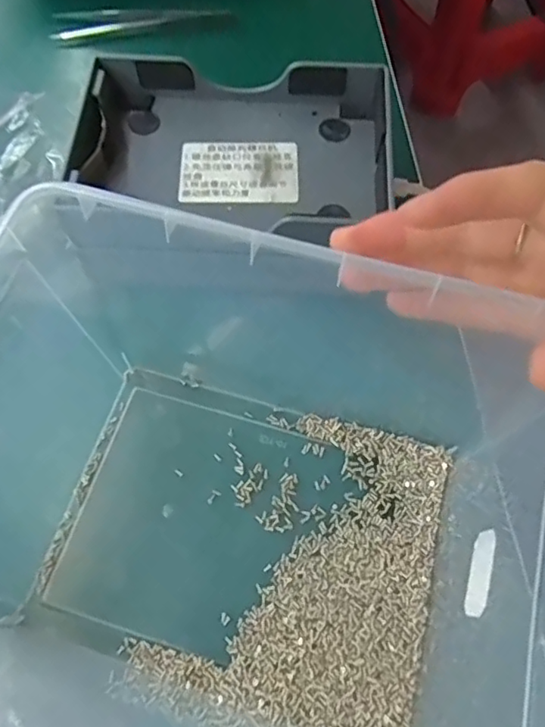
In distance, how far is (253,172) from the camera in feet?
0.987

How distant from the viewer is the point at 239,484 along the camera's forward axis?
26.8cm

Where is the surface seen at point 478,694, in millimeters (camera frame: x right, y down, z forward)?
(77, 123, 217)

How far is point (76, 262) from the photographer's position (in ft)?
0.958

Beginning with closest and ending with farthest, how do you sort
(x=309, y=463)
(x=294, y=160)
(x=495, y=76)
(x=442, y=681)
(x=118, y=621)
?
1. (x=442, y=681)
2. (x=118, y=621)
3. (x=309, y=463)
4. (x=294, y=160)
5. (x=495, y=76)

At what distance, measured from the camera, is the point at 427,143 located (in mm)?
1566

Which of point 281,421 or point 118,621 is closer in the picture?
point 118,621

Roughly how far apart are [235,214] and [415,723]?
9.11 inches

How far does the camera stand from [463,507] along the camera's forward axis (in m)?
0.261

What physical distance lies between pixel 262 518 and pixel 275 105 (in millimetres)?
219

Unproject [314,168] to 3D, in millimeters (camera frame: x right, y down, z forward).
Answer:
(22, -101, 302)

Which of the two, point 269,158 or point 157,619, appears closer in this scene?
point 157,619

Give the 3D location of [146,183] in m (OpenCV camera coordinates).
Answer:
(-0.064, -0.091, 0.297)

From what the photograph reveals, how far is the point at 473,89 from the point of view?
4.953ft

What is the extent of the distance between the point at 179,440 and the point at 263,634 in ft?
0.306

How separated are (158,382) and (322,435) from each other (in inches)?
3.37

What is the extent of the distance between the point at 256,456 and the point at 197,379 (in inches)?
2.03

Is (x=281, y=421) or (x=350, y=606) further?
(x=281, y=421)

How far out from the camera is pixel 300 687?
0.224 metres

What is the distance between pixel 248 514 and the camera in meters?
0.263

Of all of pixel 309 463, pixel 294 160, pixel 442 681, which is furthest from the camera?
pixel 294 160

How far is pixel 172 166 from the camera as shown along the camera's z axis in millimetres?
303

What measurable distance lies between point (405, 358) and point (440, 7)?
1.464 m
